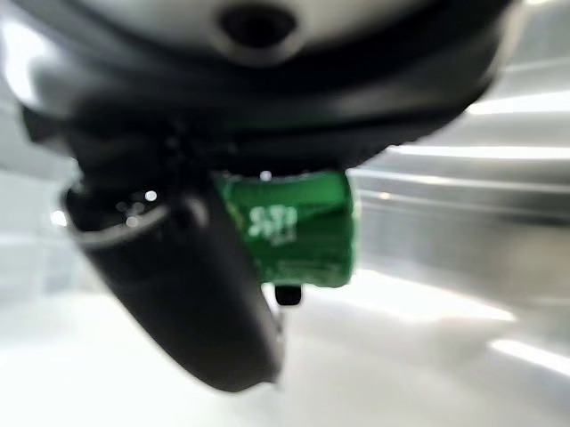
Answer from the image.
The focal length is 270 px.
Tell me the distance from the viewpoint to point [372, 76]. (Unit: cm) Number only.
5
what is distance of point [245, 361] to the camera
(Unit: cm) Number only.
8
Tell me the distance from the viewpoint to point [28, 37]. (Unit: cm) Number only.
4
Work out how far point [283, 138] is from the camera's viewpoint. (Unit: cm) Number only.
6
Does the camera see point [398, 144] at a greater distance than point [283, 345]? (yes/no)
No
From this vantage point, how far off is point [243, 314] (cm)? Number only.
7
